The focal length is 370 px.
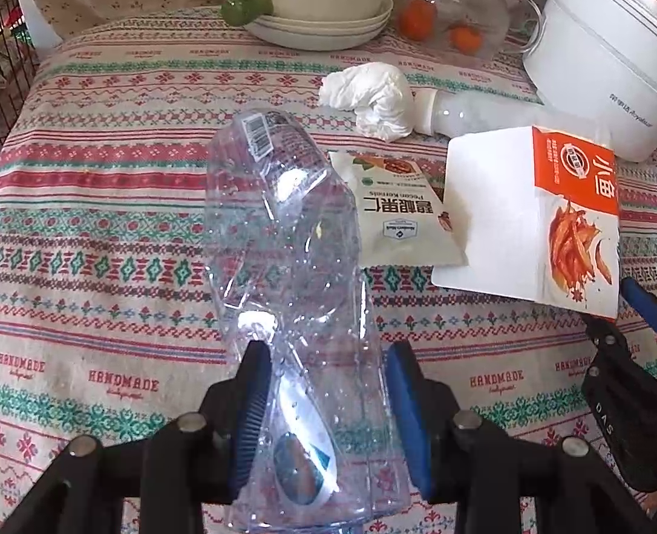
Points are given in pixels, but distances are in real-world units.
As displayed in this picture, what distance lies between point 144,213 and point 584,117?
428 mm

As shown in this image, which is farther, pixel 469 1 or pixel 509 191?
pixel 469 1

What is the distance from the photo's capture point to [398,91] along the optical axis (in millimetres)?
247

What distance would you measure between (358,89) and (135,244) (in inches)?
7.59

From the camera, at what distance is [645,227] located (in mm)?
295

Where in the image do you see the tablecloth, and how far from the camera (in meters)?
(101, 217), 0.211 meters

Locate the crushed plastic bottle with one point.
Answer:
(292, 302)

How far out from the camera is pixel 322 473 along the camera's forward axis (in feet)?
0.335

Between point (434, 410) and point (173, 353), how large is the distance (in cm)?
14.7

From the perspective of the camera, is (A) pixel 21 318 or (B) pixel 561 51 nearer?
(A) pixel 21 318

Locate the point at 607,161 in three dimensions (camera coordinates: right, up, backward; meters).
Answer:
(0.202, 0.075, -0.205)

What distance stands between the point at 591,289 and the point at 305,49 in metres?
0.322

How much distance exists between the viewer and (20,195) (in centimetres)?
20.6

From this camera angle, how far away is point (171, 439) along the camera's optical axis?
0.231 feet

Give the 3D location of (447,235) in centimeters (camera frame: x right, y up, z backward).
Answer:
(7.2, 1.9, -21.6)

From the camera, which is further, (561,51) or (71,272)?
(561,51)

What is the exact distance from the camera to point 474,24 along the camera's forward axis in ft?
1.130

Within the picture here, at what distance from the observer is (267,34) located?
307mm

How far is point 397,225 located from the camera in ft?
0.690
